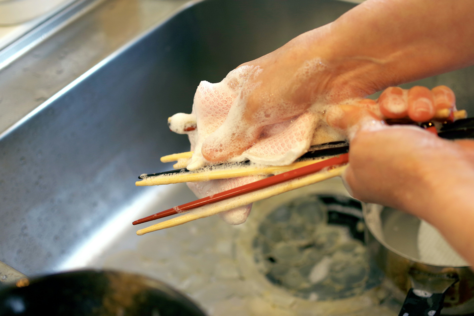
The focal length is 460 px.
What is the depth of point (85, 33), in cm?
48.6
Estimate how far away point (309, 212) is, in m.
0.502
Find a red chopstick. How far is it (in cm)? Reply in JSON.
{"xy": [249, 187], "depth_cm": 30.1}
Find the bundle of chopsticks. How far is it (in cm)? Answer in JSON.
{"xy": [253, 191], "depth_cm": 30.5}
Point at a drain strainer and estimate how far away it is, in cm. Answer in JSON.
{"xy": [315, 248], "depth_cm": 47.5}
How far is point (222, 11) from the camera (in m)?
0.504
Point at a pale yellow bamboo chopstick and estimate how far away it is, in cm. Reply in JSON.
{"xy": [244, 199], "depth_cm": 30.7}
